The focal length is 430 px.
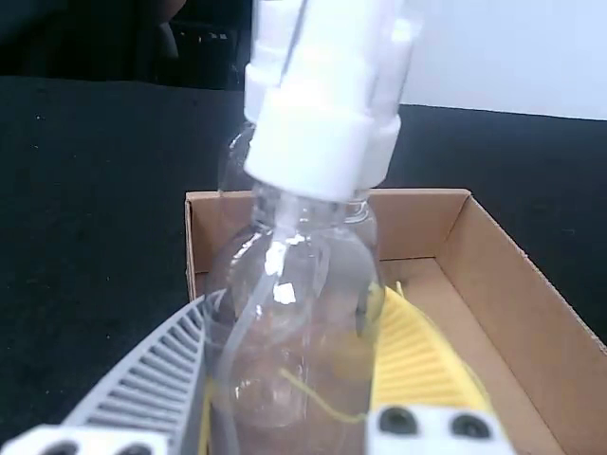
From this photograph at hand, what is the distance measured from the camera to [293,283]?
0.295ft

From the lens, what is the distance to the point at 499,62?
891 mm

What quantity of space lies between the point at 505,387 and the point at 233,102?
331 millimetres

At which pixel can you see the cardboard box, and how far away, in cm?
(493, 257), 22.8 cm

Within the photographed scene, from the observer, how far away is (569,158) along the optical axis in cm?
44.5

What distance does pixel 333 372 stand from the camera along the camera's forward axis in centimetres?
9.5

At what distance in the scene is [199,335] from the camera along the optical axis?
0.103 metres

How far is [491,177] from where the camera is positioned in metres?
0.389

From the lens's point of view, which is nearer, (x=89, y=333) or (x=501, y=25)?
(x=89, y=333)

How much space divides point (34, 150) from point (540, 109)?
847 millimetres

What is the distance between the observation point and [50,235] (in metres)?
0.252

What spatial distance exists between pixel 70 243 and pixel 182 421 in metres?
0.201

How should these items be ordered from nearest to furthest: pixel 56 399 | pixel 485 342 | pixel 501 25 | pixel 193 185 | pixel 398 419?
pixel 398 419, pixel 56 399, pixel 485 342, pixel 193 185, pixel 501 25

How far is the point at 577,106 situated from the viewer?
757mm

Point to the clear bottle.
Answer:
[295, 380]

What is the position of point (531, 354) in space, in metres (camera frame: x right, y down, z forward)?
(0.114, 0.064, 0.208)

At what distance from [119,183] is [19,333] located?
0.126 metres

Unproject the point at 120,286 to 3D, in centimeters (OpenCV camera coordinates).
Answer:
(-9.3, 3.5, 23.3)

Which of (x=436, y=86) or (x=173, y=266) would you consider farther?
(x=436, y=86)
